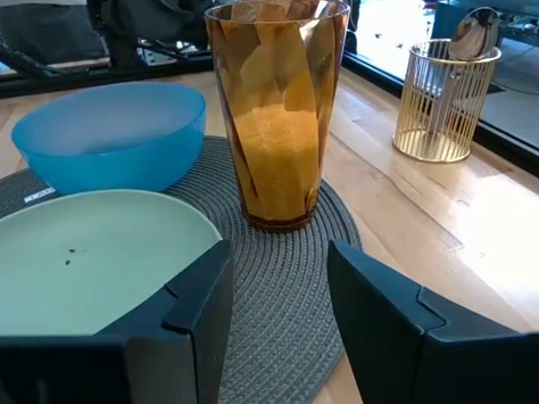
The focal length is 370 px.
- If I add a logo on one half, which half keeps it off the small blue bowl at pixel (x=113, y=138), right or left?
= right
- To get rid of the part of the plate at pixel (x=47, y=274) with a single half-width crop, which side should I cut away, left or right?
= left
